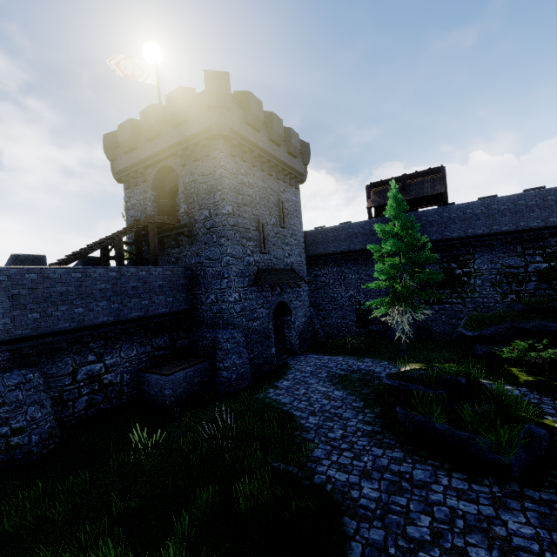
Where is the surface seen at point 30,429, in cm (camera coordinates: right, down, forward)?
(-855, 519, 958)

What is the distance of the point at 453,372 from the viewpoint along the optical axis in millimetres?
10000

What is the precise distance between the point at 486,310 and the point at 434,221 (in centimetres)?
773

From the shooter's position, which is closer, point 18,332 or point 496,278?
point 18,332

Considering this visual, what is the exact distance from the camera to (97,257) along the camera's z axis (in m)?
16.5

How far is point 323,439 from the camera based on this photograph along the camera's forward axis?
9117 millimetres

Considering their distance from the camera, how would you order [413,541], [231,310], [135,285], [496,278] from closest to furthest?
1. [413,541]
2. [135,285]
3. [231,310]
4. [496,278]

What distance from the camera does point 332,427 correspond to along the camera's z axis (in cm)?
988

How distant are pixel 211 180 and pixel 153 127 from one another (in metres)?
5.45

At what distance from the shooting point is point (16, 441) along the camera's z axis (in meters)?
9.28

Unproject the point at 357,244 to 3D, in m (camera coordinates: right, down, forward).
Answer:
(7.18, -3.05, 25.38)

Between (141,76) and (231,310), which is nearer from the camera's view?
(231,310)

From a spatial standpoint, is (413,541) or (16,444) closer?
(413,541)

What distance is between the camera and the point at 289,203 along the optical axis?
865 inches

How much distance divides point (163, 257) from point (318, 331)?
44.5 ft

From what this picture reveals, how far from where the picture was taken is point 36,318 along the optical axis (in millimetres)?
10547

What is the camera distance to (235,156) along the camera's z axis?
16.3 m

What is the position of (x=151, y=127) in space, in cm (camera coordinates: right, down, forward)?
(-782, -933, 1720)

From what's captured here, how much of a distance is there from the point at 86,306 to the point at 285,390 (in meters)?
9.68

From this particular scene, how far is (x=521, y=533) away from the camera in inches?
202

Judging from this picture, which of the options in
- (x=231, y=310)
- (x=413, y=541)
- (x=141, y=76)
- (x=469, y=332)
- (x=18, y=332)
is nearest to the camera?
(x=413, y=541)

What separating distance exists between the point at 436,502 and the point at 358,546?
2066mm

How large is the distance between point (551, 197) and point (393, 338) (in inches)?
566
